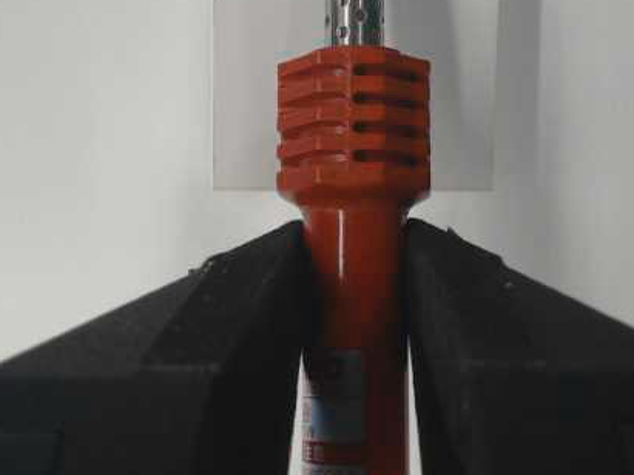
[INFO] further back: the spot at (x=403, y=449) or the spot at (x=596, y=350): the spot at (x=403, y=449)
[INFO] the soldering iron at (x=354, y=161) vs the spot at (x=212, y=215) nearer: the soldering iron at (x=354, y=161)
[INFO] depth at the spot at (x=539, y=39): 212 millimetres
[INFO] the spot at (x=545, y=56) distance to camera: 213 millimetres
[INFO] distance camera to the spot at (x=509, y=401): 79 millimetres
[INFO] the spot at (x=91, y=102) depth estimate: 203 millimetres
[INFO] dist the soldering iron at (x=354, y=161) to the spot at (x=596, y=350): 68 millimetres
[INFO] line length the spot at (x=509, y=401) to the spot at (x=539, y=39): 147 millimetres
